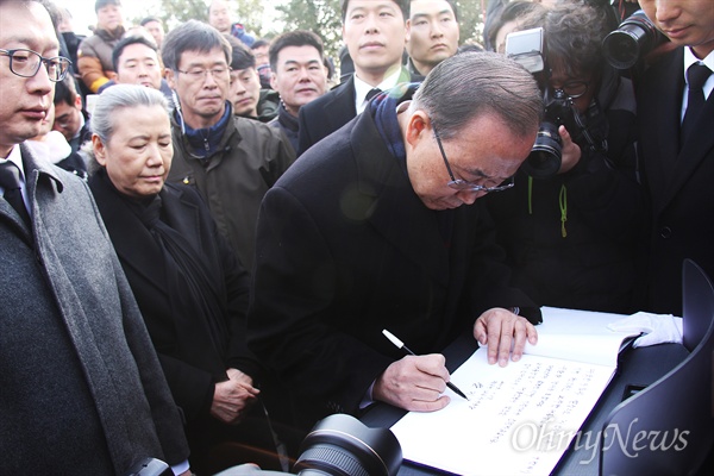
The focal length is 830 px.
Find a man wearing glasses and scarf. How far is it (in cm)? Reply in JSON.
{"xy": [395, 243], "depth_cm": 173.8}
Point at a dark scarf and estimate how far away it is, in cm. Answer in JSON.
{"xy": [182, 276], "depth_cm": 203.8}
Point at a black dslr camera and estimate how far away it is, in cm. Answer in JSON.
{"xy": [551, 102], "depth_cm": 186.4}
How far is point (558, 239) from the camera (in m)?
1.995
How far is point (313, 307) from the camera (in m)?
1.689
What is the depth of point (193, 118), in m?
2.752
